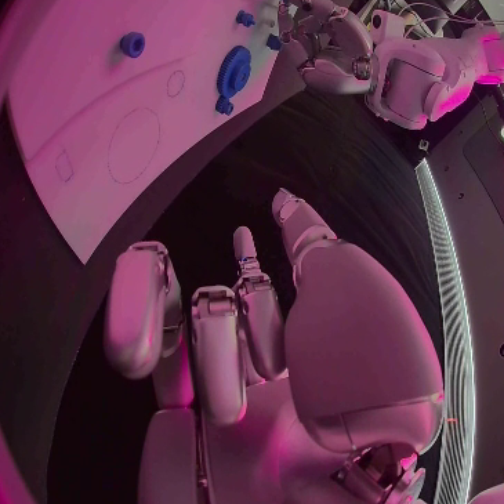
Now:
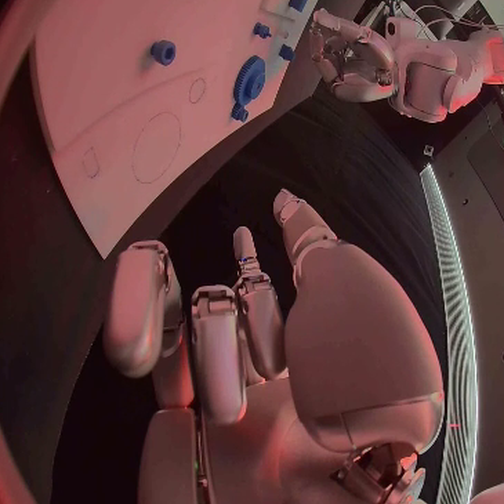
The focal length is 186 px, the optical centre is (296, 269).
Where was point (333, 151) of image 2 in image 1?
[327, 146]
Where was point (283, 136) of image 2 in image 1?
[276, 131]
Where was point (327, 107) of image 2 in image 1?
[322, 102]
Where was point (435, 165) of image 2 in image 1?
[431, 159]
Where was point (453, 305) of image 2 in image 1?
[449, 299]
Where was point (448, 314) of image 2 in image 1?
[443, 307]
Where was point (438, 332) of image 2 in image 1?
[436, 329]
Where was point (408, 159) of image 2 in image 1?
[402, 154]
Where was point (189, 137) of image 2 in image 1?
[170, 133]
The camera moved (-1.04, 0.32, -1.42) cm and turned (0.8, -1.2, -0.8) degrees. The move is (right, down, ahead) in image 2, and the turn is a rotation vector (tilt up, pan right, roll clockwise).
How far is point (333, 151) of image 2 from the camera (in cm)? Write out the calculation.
In image 1: (327, 146)
Lens distortion: too large to triangulate
Depth ≈ 118.5 cm
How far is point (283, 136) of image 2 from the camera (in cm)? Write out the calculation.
In image 1: (276, 131)
Lens distortion: too large to triangulate
Depth ≈ 97.3 cm
